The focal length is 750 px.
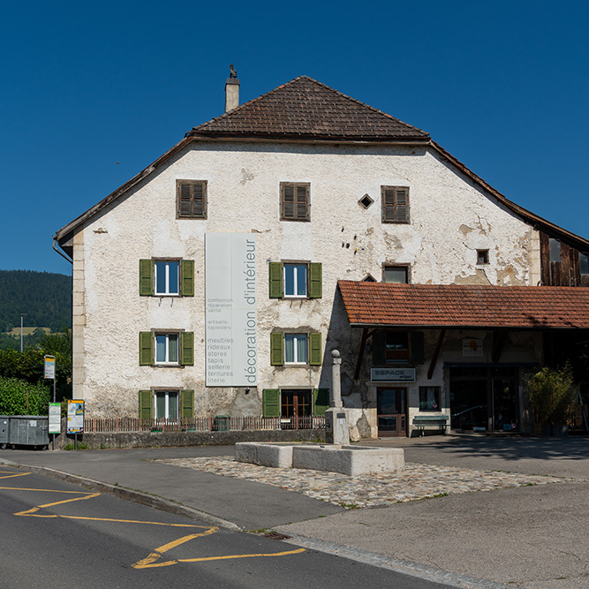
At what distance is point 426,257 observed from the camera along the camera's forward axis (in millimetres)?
29359

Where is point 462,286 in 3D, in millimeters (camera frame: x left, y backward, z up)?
(-6439, -28844, 305)

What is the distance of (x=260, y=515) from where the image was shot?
37.5 feet

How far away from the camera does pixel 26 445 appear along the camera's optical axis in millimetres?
25609

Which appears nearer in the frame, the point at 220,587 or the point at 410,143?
the point at 220,587

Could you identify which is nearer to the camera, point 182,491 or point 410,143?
point 182,491

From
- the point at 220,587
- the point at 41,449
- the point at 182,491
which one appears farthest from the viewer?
the point at 41,449

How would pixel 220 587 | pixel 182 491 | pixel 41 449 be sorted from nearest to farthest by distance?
pixel 220 587 < pixel 182 491 < pixel 41 449

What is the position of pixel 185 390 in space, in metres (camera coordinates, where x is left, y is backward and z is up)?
(3.93, -27.20, -3.48)

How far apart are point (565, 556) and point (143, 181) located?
22.6m

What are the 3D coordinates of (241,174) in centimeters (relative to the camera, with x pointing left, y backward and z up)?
(202, -2859, 457)

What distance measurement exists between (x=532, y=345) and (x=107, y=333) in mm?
16133

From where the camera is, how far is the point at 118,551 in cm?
853

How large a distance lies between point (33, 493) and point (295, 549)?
6676 millimetres

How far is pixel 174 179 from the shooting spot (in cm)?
2822

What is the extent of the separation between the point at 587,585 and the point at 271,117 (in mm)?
24517

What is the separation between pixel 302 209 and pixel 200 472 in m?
14.5

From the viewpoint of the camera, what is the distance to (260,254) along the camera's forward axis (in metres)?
28.3

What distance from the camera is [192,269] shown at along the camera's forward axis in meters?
27.8

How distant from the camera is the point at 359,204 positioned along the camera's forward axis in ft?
95.5

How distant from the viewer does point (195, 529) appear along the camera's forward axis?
34.3 ft

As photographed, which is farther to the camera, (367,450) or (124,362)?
(124,362)

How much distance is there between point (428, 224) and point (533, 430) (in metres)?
8.80
